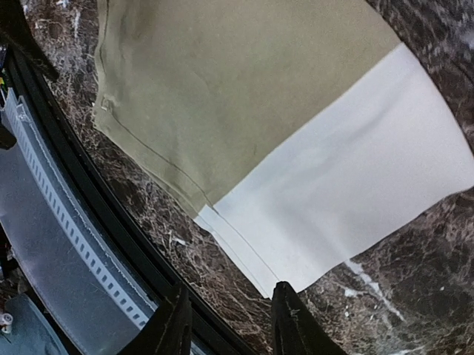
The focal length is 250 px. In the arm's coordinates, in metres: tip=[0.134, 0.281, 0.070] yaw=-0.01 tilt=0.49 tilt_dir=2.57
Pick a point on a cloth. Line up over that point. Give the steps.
Cloth: at (295, 129)
Where the gripper would land: (272, 246)
Gap right in the picture ≈ 0.011 m
Gap up in the picture ≈ 0.068 m
Picture right, in the arm's axes = (cos(yaw), sin(yaw)) = (cos(-0.01), sin(-0.01)) = (1.000, -0.010)
Picture up, in the arm's axes = (-sin(yaw), cos(yaw)) = (0.010, 1.000)
Move = gap right * picture right + gap up * picture up = 0.011 * (1.000, -0.010) + 0.068 * (0.010, 1.000) = (0.012, 0.068) m
Goal = tip + move = (0.134, 0.281) + (0.012, 0.068) = (0.146, 0.349) m
Length of the move = sqrt(0.012^2 + 0.068^2) = 0.069 m
Lined up to begin with (within 0.02 m)? 0.069 >= 0.02, so no
